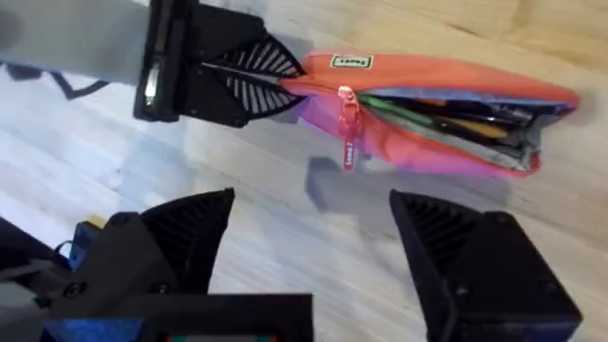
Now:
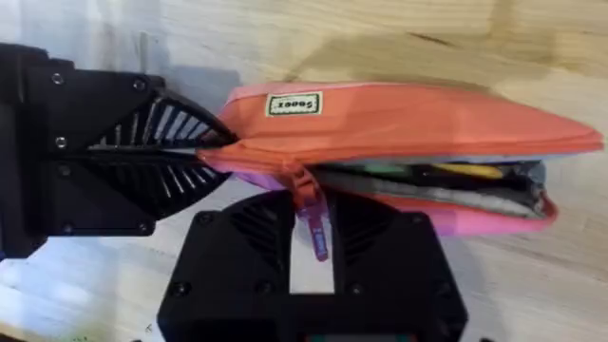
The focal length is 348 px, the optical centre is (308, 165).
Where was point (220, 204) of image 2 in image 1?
[282, 142]
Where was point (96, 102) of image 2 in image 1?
[229, 27]
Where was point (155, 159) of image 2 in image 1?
[254, 75]
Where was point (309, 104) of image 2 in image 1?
[362, 62]
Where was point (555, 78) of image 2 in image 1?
[562, 69]
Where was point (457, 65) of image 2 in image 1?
[483, 51]
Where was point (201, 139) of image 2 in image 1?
[284, 72]
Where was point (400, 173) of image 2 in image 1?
[424, 121]
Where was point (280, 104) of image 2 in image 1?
[341, 61]
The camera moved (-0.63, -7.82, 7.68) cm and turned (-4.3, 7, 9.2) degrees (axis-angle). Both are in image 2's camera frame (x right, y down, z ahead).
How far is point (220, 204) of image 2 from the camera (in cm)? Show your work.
Match in image 1: (282, 142)
Lens distortion: small
With the camera's turn undone = (282, 142) rotated by (4.3, -7, -9.2) degrees = (233, 123)
Shift in y = 123 - 204 = -81 px
Pixels from centre = 123 - 165 = -42 px
Depth = (focal length * move down - pixels from centre * move ahead) / shift = (348 * (-7.82) - (-42) * 7.68) / (-81) = (-2721.36 - (-322.56)) / (-81) = -2398.8 / (-81) = 29.6 cm
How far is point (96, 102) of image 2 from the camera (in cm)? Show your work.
Match in image 1: (229, 27)
Lens distortion: small
With the camera's turn undone = (229, 27) rotated by (4.3, -7, -9.2) degrees = (154, 9)
Shift in y = 9 - 102 = -93 px
Pixels from centre = 9 - 165 = -156 px
Depth = (focal length * move down - pixels from centre * move ahead) / shift = (348 * (-7.82) - (-156) * 7.68) / (-93) = (-2721.36 - (-1198.08)) / (-93) = -1523.28 / (-93) = 16.4 cm
